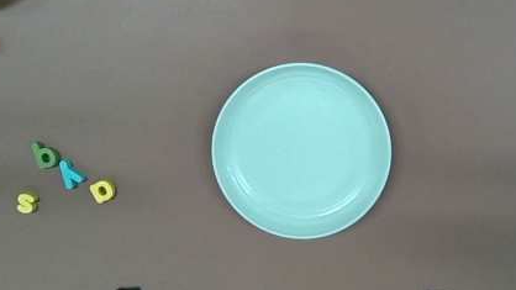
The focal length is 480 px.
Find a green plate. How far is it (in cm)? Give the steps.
Location: (303, 151)
Opposite edges: (211, 151), (391, 151)
Size in pixels = 391 − 211 = 180 px
Real size ≈ 20.0 cm
Depth = focal length × real size ÷ size in pixels = 480 × 20.0 ÷ 180 = 53.3 cm
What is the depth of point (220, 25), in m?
0.54
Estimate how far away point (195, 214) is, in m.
0.57
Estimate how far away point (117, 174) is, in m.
0.57
